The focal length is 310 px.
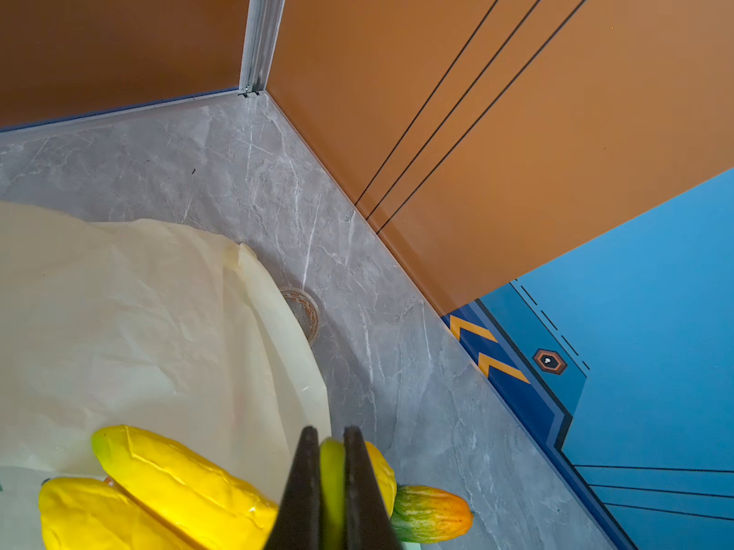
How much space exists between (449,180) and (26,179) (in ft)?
1.936

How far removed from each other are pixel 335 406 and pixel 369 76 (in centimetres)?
48.5

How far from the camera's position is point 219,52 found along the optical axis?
0.551 meters

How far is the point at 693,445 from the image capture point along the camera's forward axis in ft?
1.493

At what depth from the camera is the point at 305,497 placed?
66 millimetres

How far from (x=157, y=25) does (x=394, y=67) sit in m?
0.375

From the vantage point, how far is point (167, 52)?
486mm

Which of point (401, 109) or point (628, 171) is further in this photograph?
point (401, 109)

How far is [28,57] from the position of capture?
14.34 inches

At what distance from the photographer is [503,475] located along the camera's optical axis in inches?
21.01

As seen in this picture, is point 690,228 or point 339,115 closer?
point 690,228

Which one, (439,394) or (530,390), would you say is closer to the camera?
(439,394)

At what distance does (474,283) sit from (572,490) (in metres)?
0.408

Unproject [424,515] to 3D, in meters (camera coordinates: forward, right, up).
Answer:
(0.336, 0.058, -0.235)

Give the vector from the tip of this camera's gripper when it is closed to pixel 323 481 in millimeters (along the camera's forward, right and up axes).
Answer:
(-25, 0, 4)

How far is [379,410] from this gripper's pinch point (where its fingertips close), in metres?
0.406

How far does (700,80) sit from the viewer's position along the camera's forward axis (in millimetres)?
304

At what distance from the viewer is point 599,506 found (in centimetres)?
59.7

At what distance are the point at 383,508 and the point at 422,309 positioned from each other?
0.538 metres

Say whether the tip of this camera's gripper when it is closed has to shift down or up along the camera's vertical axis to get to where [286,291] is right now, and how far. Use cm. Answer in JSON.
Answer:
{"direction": "up", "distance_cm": 2.5}

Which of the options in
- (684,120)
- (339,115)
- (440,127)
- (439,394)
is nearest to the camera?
(684,120)

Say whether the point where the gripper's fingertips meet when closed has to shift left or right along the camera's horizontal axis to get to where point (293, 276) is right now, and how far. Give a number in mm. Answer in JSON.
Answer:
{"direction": "left", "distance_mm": 111}

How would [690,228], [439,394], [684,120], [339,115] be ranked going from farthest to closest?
[339,115] → [439,394] → [690,228] → [684,120]

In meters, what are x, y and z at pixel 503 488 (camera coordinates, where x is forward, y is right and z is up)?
(0.523, 0.213, -0.319)

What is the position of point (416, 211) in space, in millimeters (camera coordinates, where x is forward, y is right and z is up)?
(561, 86, 106)

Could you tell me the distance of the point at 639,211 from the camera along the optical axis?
0.374 m

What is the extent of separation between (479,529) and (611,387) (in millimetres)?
273
